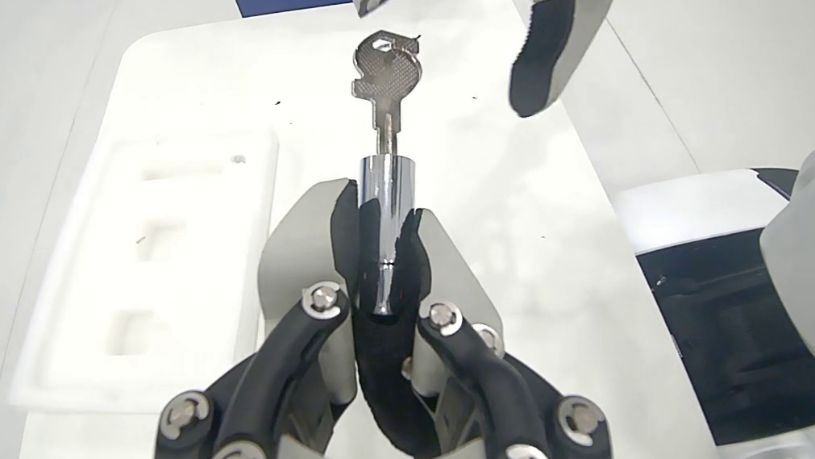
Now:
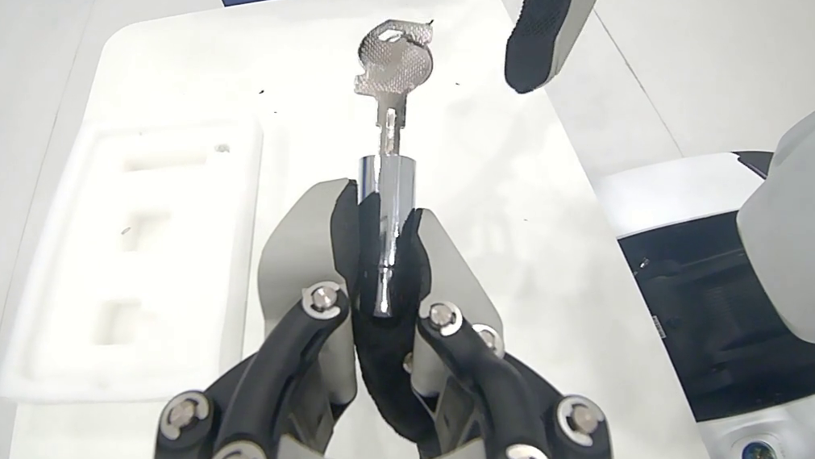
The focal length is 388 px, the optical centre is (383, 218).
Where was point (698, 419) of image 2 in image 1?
[717, 442]
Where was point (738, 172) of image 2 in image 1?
[758, 189]
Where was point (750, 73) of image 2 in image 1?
[768, 87]
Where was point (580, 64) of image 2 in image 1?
[594, 75]
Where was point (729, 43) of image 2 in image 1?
[746, 57]
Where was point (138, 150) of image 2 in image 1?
[154, 159]
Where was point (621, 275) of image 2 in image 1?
[636, 291]
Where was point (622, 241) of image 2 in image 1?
[640, 257]
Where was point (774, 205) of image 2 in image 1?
[800, 226]
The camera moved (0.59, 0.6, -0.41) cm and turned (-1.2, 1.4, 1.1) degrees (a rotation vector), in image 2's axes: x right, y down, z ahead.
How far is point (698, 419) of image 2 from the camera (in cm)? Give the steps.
In image 1: (717, 442)
Lens distortion: too large to triangulate
Depth ≈ 53.8 cm
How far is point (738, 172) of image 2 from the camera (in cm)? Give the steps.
In image 1: (758, 189)
Lens distortion: too large to triangulate
Depth ≈ 71.5 cm
